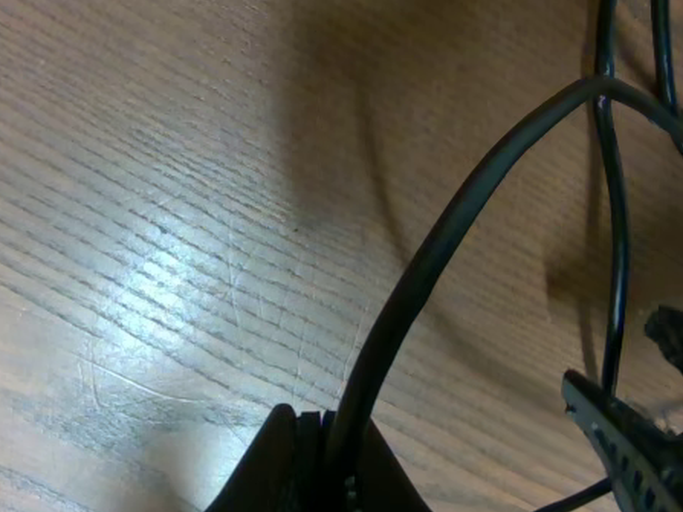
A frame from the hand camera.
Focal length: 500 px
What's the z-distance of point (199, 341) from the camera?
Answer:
I'd estimate 18.1 cm.
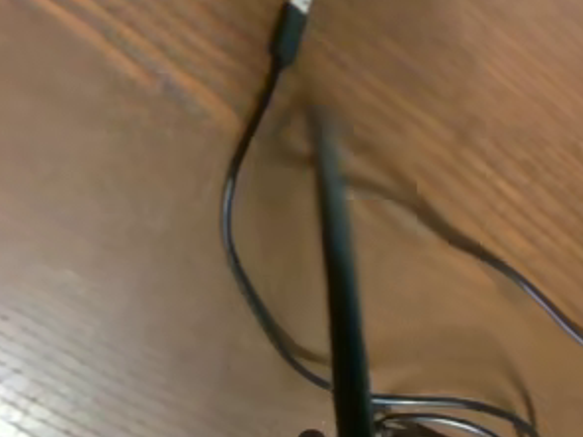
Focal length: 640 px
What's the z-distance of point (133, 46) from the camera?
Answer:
I'd estimate 32.4 cm.
